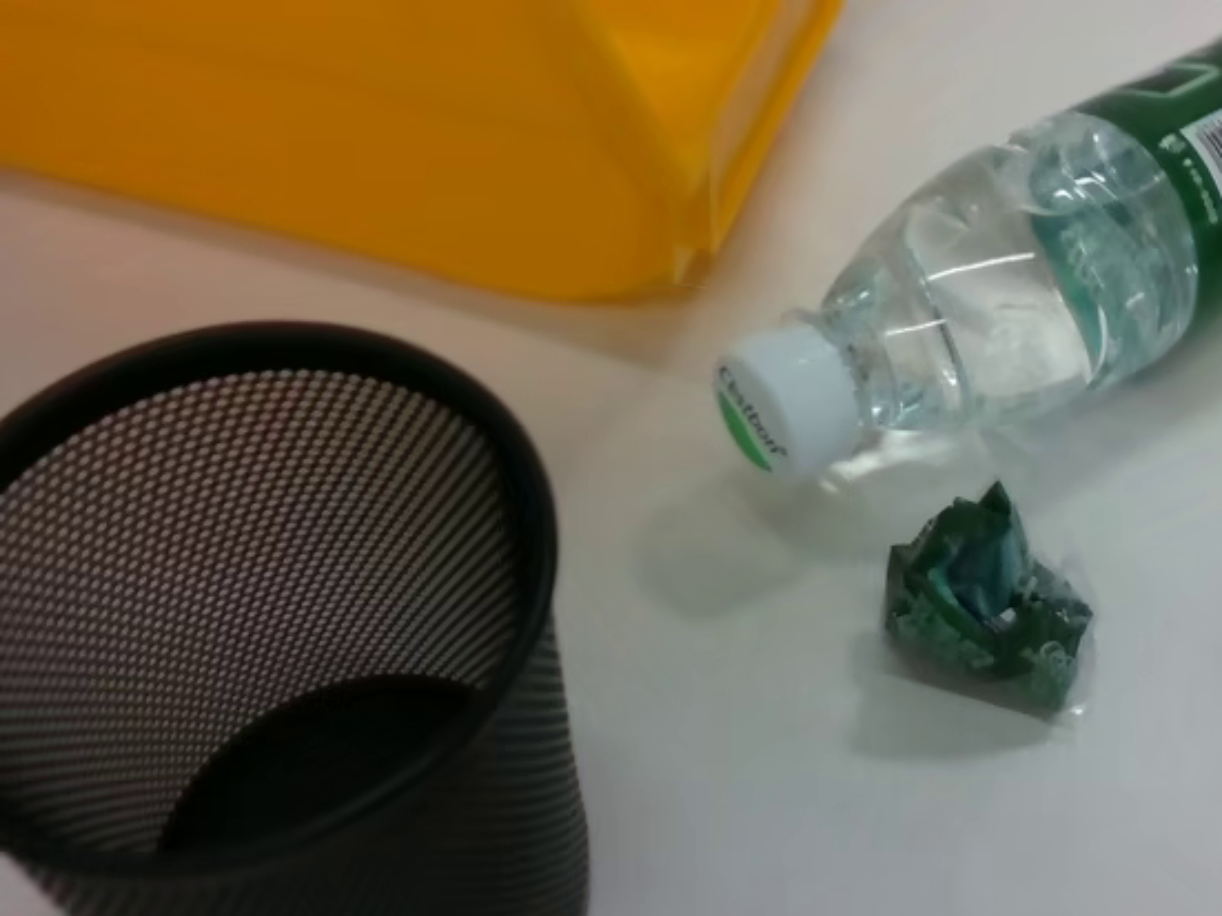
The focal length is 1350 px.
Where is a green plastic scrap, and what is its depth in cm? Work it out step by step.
Pixel: (972, 604)
Edges: (924, 529), (1054, 711)
Size in pixels = √((1054 − 924)² + (711 − 529)²) = 224 px
Real size ≈ 4.4 cm
Distance = focal length × real size / size in pixels = 1350 × 4.4 / 224 = 26.5 cm
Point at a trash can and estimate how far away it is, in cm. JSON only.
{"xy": [289, 770], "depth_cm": 25.8}
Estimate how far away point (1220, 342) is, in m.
0.333
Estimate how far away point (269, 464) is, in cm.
21.3
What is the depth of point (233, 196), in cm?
34.8
